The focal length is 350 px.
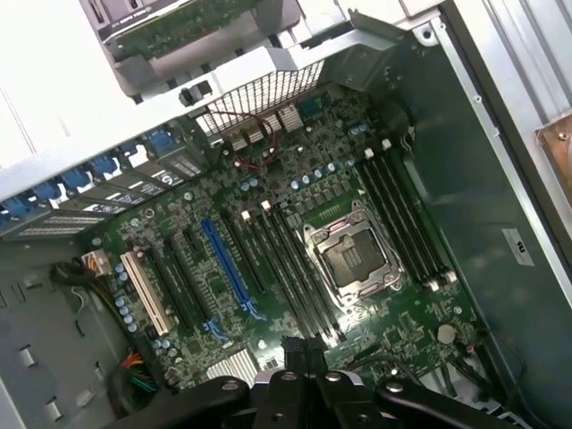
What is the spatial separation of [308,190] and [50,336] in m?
0.249

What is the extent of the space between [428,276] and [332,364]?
133 mm

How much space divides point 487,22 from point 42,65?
19.45 inches

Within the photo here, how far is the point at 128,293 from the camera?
0.346 m

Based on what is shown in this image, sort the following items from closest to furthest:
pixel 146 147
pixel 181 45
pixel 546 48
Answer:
pixel 146 147 → pixel 181 45 → pixel 546 48

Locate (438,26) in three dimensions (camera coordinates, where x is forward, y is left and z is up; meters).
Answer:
(0.217, -0.095, 0.120)

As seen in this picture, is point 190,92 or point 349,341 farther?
point 349,341

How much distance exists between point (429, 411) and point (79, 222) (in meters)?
0.311

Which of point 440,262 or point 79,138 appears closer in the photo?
point 79,138

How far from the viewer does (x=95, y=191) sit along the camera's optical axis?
253 mm

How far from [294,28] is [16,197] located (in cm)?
31.4

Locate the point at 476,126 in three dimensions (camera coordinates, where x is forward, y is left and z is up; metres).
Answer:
(0.225, -0.124, 0.059)

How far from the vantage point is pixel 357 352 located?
35.9cm

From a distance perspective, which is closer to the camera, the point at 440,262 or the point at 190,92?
the point at 190,92

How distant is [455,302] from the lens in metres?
0.366

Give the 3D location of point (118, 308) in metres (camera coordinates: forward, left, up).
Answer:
(0.345, 0.165, -0.089)

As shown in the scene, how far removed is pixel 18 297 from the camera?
24.3 centimetres

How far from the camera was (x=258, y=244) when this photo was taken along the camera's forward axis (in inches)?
13.96

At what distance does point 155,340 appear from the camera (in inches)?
13.55

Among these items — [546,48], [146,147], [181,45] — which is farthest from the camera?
[546,48]

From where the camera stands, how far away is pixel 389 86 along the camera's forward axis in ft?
1.025

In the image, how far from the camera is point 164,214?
1.156 feet

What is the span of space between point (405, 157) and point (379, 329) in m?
0.179
